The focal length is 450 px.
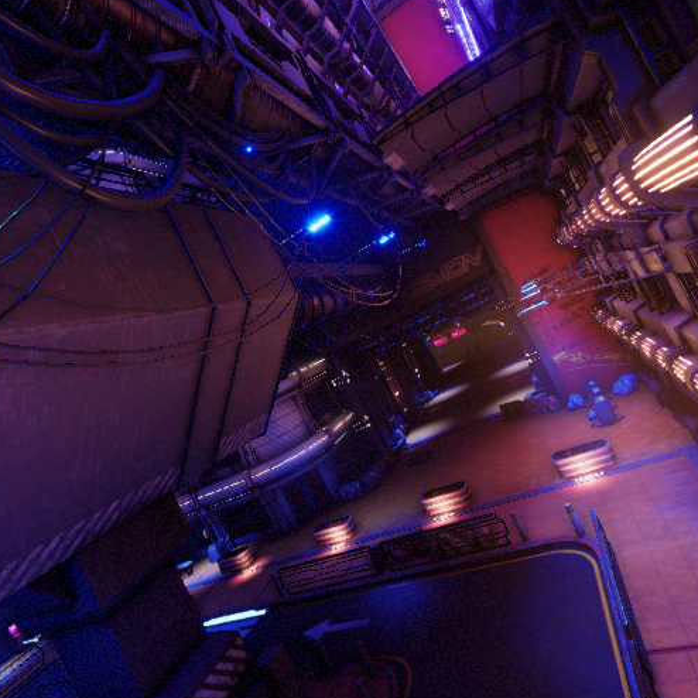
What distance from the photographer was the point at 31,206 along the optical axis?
22.9 ft

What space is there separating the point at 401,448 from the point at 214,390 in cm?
2568

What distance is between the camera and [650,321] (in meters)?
15.4

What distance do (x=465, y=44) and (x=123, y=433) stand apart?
76.2 ft

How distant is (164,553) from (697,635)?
1167 centimetres

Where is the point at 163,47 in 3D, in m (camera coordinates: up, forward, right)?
(4.80, 7.01, -2.97)

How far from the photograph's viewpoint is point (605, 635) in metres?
11.3

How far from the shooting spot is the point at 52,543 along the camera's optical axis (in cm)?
795

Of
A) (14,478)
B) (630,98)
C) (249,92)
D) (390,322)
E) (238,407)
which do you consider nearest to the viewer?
(14,478)

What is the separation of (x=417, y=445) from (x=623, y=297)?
62.5 feet

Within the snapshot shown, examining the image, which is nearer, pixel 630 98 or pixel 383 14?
pixel 630 98

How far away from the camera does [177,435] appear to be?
10.5 m

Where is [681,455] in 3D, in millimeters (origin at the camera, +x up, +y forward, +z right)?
(-3829, 16966, 11893)

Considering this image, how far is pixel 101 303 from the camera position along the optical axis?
24.2ft

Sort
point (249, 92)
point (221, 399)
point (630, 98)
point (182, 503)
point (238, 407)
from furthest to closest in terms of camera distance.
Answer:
point (182, 503) > point (238, 407) > point (221, 399) > point (249, 92) > point (630, 98)

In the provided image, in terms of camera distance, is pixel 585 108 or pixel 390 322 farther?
pixel 390 322

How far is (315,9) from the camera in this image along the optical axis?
12.8m

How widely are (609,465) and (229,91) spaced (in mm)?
18567

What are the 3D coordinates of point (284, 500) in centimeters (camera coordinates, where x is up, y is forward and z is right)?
(-976, 2895, -421)

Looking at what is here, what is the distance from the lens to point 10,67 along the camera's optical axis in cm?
555

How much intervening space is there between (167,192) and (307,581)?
1959 centimetres

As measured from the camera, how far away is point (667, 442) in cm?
1830

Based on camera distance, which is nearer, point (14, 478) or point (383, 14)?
point (14, 478)
